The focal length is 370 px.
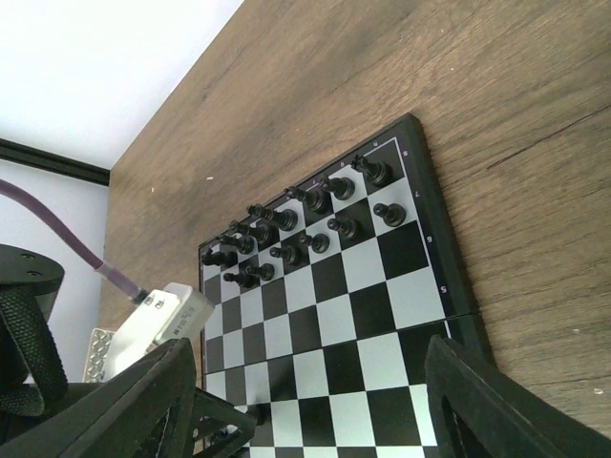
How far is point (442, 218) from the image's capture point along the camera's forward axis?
22.9 cm

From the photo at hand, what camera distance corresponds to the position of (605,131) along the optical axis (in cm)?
19.0

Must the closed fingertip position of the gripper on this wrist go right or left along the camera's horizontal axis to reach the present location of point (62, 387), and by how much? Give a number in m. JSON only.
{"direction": "left", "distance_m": 0.119}

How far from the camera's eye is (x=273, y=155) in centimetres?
39.2

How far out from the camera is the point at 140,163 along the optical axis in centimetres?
68.3

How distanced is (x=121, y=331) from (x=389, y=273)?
0.598 feet

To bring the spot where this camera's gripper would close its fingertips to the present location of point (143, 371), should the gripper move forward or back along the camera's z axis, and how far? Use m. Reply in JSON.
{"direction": "back", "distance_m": 0.021}

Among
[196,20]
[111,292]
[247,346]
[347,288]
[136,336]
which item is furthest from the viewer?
[111,292]

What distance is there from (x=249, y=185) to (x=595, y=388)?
333mm

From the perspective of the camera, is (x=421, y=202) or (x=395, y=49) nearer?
(x=421, y=202)

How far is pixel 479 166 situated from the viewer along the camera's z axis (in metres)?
0.233

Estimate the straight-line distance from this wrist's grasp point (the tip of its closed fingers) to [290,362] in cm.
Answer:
20.8

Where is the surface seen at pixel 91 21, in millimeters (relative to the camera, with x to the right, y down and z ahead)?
(-313, -306, 543)

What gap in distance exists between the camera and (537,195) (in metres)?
0.206

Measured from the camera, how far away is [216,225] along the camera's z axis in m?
0.445

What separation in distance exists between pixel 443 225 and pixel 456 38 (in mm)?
140

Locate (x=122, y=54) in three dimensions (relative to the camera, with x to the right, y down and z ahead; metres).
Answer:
(-0.294, -0.283, 0.600)

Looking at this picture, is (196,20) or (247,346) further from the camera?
(196,20)

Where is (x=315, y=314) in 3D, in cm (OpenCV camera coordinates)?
(0.9, 6.5, 28.3)

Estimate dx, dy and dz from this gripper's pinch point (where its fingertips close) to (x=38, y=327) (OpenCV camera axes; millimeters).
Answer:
(-129, 13, 82)

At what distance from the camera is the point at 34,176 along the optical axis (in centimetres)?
76.4

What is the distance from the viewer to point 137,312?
25.2 centimetres

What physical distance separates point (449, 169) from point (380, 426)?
0.170m

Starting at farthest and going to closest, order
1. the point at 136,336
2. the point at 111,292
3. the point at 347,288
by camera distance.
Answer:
the point at 111,292 > the point at 347,288 > the point at 136,336

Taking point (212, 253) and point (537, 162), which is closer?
point (537, 162)

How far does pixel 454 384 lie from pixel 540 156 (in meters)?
0.180

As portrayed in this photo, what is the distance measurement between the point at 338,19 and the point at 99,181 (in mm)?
707
